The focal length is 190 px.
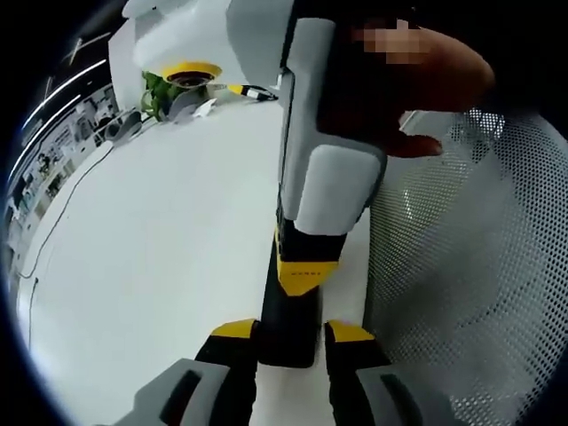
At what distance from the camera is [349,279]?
14.3cm

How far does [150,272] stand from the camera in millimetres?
134

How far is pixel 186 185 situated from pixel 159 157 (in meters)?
0.151

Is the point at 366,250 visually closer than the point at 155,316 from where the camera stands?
No

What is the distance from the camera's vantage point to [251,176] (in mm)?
218

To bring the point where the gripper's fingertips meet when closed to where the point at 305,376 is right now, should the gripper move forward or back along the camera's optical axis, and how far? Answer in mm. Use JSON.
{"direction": "back", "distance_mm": 28}

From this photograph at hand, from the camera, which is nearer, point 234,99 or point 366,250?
point 366,250

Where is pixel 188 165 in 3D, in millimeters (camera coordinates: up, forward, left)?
(92, 241, 158)

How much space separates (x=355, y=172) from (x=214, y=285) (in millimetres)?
131

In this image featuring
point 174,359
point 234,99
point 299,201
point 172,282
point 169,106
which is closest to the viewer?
point 299,201

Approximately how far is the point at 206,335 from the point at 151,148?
1.337 ft

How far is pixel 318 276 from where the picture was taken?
0.301ft

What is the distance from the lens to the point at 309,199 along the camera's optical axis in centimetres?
5.5

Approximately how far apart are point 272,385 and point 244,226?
0.135 meters

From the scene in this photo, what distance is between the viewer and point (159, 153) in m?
0.281

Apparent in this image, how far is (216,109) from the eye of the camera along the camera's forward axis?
44.5 centimetres

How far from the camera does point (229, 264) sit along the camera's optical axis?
0.475 feet

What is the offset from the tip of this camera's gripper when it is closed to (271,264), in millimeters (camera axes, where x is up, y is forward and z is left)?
(22, 10, 13)

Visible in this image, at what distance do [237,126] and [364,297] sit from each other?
0.371 m

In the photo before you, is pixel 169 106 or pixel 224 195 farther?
pixel 169 106

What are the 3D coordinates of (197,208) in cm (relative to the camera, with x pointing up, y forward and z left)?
(2.0, 18.4, 10.3)

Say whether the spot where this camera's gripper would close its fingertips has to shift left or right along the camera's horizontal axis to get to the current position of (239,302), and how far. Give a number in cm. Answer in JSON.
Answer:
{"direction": "left", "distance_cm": 3.7}

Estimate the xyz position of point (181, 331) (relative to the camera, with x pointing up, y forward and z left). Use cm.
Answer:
(-7.9, 10.7, 8.4)

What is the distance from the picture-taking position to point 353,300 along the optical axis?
0.432 ft

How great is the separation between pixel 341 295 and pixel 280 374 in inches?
2.91

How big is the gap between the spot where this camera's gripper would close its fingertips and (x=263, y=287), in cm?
2.3

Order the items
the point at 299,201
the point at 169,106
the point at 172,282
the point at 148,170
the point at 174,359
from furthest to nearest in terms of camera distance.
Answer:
1. the point at 169,106
2. the point at 148,170
3. the point at 172,282
4. the point at 174,359
5. the point at 299,201
